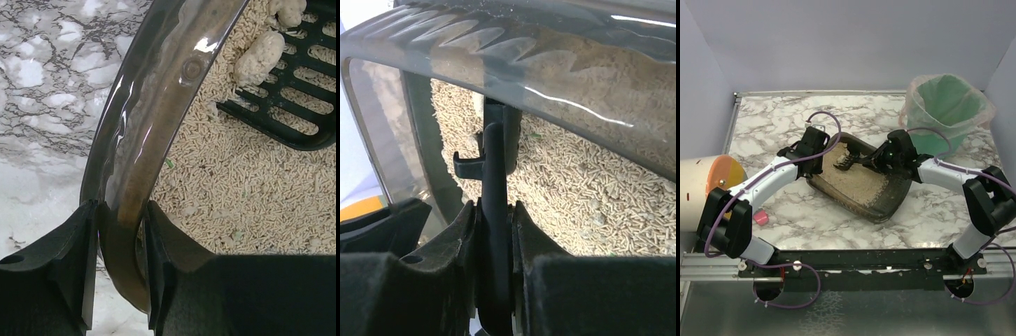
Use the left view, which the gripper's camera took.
[request] Horizontal alignment with the black slotted plastic scoop at (300, 91) requires moving which way, left or right?
[reply] Right
[request] Report the distance the black slotted plastic scoop at (300, 91) lies ahead of the fingertips along the gripper's heading. Use centimetres.
[reply] Around 8.8 centimeters
